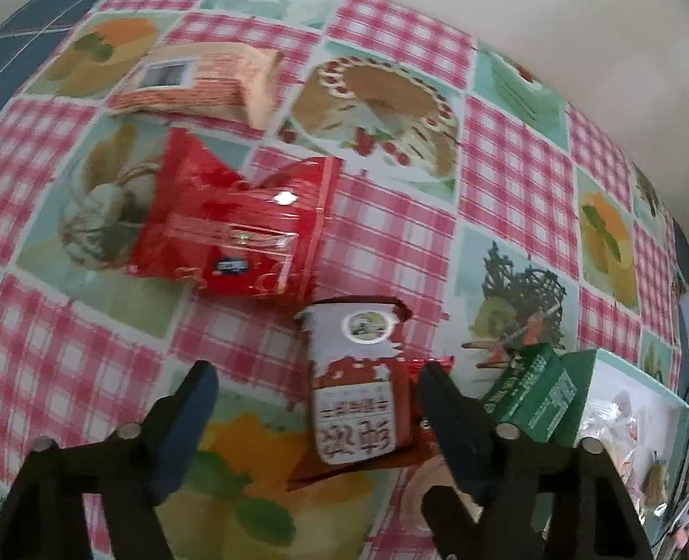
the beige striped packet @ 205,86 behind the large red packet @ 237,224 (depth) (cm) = 2
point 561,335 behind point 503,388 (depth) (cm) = 4
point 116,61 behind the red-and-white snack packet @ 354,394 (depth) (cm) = 4
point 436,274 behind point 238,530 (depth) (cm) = 6
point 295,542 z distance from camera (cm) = 12
